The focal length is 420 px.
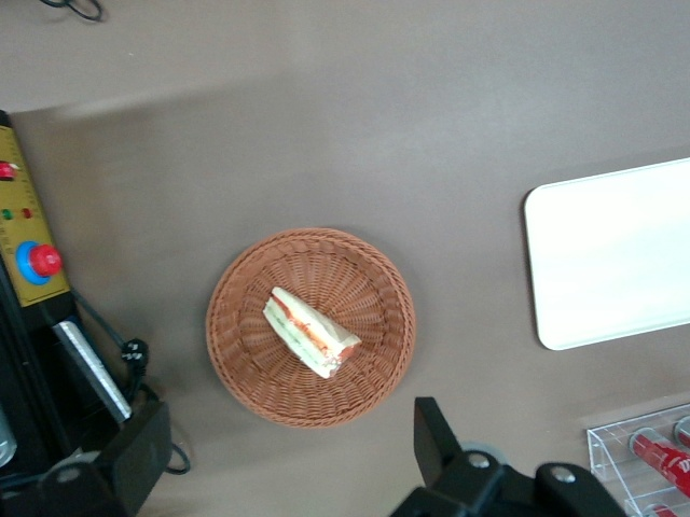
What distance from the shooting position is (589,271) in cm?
66.0

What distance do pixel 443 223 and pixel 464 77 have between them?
0.700 feet

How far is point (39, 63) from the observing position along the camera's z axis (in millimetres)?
564

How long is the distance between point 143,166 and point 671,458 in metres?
0.912

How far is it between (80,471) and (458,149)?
60.2 cm

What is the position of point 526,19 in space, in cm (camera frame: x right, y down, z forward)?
(25.7, -35.1, 59.7)

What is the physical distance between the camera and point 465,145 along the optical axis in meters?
0.619

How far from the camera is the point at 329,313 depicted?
0.619 m

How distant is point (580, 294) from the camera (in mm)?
665

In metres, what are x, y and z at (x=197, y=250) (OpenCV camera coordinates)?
(-0.222, -0.020, 0.616)

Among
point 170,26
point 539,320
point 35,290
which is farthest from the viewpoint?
point 539,320

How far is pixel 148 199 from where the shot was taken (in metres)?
0.600

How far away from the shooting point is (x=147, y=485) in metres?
0.145

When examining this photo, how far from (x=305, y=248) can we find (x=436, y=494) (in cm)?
51.1

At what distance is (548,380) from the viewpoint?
68.7cm

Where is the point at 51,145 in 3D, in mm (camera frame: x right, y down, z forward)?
(-415, -165, 580)

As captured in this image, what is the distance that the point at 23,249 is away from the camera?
0.517 m

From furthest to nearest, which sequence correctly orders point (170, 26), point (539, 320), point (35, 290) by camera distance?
1. point (539, 320)
2. point (170, 26)
3. point (35, 290)

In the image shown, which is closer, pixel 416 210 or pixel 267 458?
pixel 416 210

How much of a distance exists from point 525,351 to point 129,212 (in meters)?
0.645

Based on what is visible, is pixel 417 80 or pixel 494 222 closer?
pixel 417 80

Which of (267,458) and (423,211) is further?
(267,458)

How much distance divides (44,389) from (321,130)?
48.1cm
